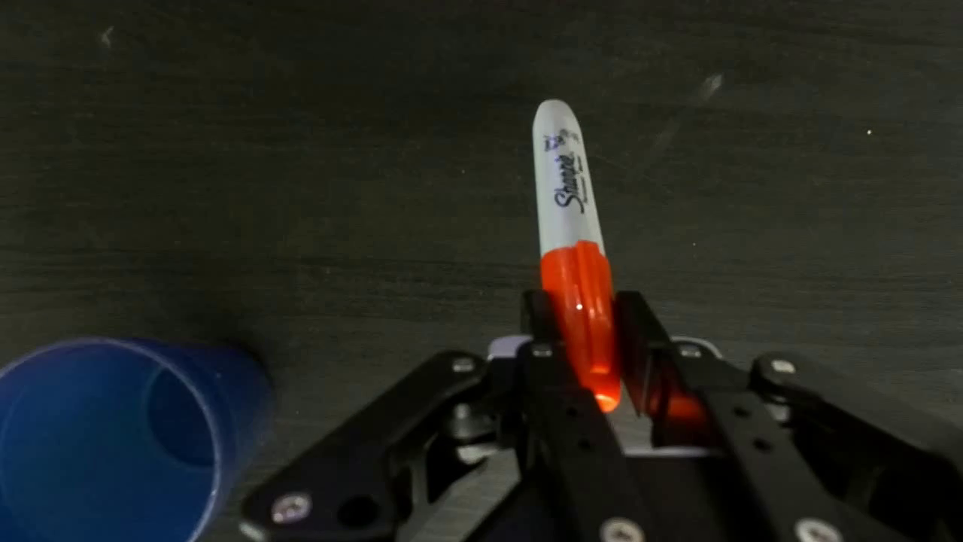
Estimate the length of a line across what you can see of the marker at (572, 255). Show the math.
True size ~ 2.0 cm
Edges: (540, 259), (604, 253)
Size in pixels = sqrt((604 - 540)**2 + (259 - 253)**2) = 64 px
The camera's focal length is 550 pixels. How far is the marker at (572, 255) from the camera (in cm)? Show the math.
Depth = focal length * true size / size in pixels = 550 * 2.0 / 64 = 17.2 cm
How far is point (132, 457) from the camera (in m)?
0.225
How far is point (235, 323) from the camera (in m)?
0.245
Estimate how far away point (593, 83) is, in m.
0.261
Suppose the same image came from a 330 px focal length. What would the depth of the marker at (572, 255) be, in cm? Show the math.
Depth = focal length * true size / size in pixels = 330 * 2.0 / 64 = 10.3 cm
